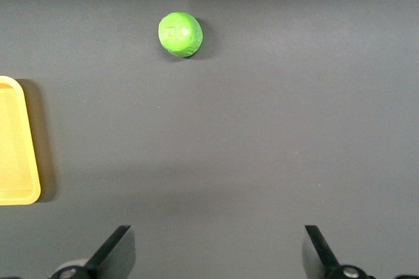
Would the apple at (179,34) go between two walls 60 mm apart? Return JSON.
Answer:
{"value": false}
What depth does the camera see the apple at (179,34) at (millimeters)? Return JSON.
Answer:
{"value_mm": 476}
